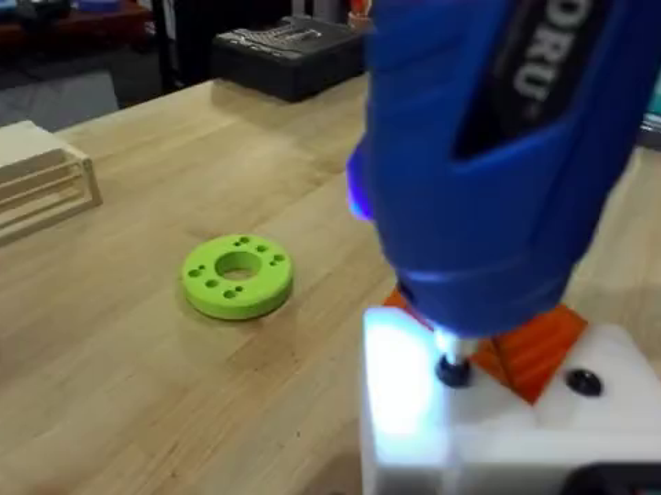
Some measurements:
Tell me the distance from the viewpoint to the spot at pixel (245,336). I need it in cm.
Looks like 37.7 centimeters.
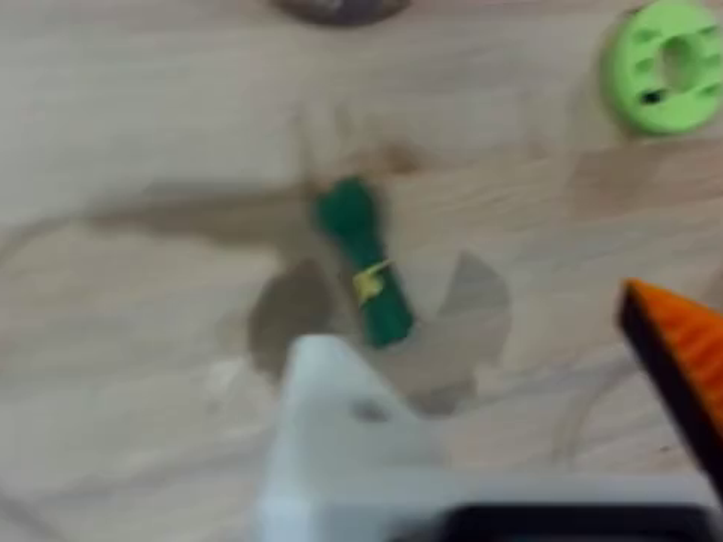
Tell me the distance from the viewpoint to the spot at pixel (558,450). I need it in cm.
Looks like 37.5 centimeters.
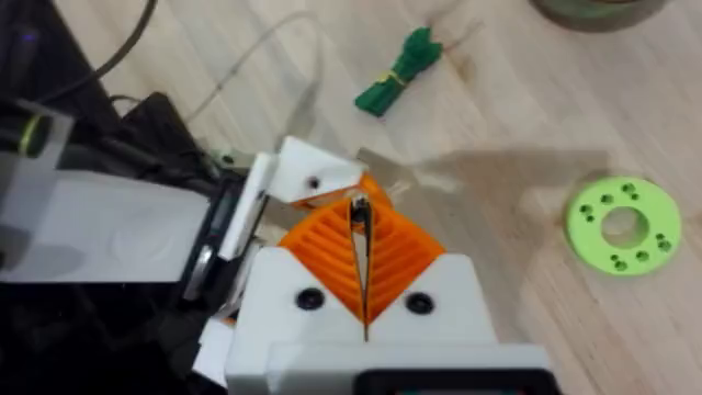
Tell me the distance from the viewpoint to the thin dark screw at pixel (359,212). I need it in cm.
Looks like 19.0 centimeters.
